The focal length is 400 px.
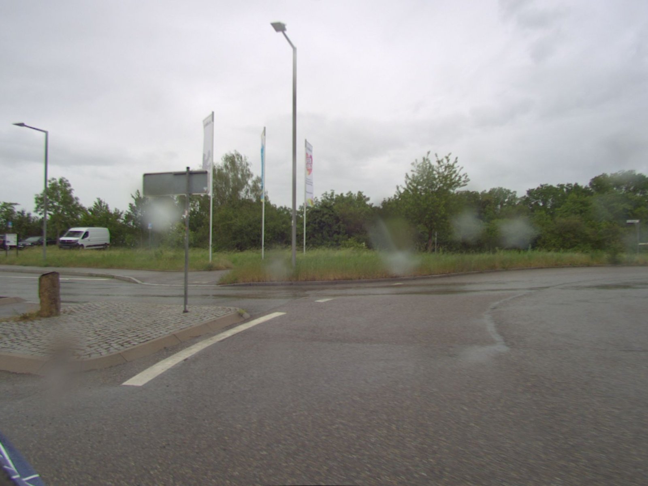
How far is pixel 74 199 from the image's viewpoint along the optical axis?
42.6 metres

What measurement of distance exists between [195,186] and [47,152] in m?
23.1

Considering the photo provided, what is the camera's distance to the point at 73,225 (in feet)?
153

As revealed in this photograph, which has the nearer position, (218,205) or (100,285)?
(100,285)

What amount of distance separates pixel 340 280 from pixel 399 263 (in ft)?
7.47

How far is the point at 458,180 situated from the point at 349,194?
4042 cm

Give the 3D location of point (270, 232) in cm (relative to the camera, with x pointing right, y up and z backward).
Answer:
(-515, 96, -3900)

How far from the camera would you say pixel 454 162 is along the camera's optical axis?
27107 mm

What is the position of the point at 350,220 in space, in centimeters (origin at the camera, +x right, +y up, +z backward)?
(329, 278, -5109)

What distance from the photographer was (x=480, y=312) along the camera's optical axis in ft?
25.0

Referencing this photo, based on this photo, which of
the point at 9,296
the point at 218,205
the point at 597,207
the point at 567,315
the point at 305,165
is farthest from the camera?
the point at 597,207

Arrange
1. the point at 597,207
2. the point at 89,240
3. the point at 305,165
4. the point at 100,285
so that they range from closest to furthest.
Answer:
the point at 100,285, the point at 305,165, the point at 89,240, the point at 597,207

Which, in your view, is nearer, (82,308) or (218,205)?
(82,308)

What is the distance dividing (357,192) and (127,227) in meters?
40.7

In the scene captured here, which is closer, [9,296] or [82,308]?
[82,308]

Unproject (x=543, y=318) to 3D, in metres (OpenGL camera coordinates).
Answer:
(3.75, -1.25, -6.97)

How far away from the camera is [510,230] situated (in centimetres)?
5217

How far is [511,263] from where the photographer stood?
17.5 metres

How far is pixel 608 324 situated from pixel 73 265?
2550 cm

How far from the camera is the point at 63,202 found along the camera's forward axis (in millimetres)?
40641

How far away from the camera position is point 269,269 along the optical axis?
46.5ft

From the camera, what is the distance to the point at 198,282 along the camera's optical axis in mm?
15002

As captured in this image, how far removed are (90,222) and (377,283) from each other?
44066 millimetres
